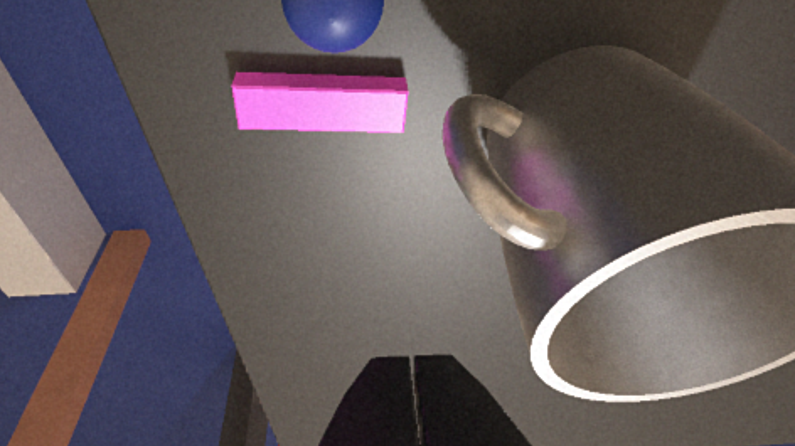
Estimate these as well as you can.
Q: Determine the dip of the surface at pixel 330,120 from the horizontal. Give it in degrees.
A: 1 degree
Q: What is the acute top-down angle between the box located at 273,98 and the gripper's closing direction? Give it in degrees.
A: 4 degrees
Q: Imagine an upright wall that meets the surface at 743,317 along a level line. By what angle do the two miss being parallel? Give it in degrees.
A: 2 degrees
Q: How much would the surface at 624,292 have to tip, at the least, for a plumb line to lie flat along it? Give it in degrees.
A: 4 degrees
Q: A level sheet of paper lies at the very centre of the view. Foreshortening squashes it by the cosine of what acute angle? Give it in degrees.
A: 46 degrees
